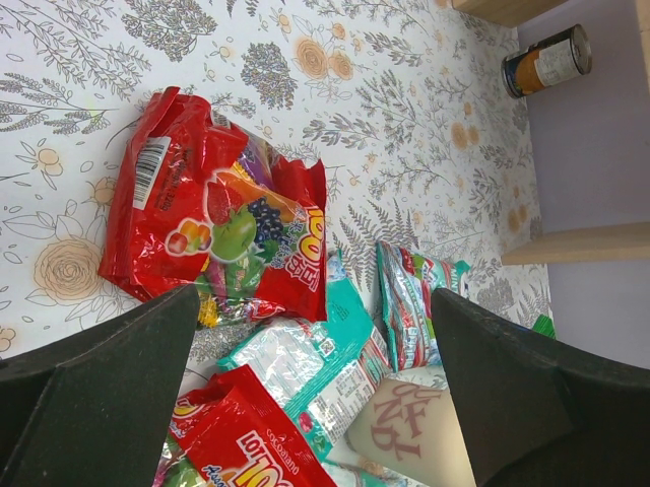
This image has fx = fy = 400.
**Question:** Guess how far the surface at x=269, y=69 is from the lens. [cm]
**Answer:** 35.8 centimeters

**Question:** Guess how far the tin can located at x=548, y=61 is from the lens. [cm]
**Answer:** 59.9 centimeters

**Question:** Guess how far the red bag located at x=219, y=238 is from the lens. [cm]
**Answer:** 25.3 centimeters

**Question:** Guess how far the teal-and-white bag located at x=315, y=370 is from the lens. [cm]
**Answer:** 32.7 centimeters

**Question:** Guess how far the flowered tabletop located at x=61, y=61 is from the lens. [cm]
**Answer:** 25.4 centimeters

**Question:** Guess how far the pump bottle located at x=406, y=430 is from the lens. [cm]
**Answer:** 32.1 centimeters

